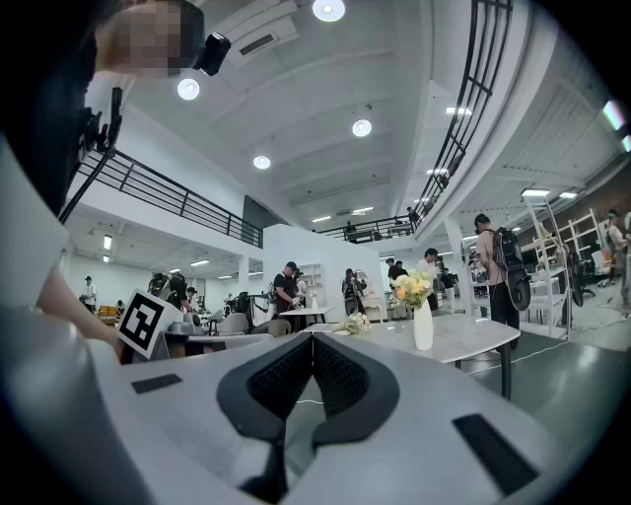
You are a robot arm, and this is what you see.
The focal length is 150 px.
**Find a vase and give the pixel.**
(423,324)

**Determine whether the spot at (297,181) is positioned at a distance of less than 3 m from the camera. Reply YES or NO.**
NO

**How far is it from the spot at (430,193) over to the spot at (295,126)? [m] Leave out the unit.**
4.40

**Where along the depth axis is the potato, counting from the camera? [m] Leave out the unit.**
No potato visible

